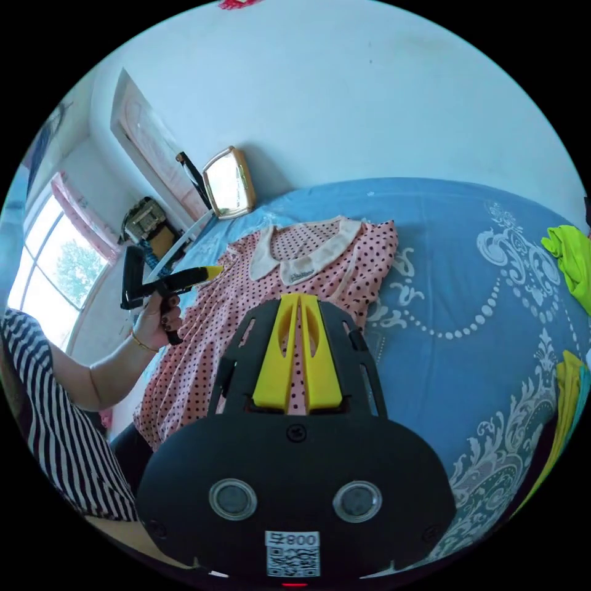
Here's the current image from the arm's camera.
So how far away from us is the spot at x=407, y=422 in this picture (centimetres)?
14.0 centimetres
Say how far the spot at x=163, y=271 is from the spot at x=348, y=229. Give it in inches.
91.7 inches
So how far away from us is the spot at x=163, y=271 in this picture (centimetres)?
178.7 centimetres
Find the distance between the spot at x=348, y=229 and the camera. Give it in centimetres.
35.3 centimetres
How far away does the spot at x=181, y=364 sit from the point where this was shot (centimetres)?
33.8 centimetres
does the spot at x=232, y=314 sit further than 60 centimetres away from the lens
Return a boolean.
false
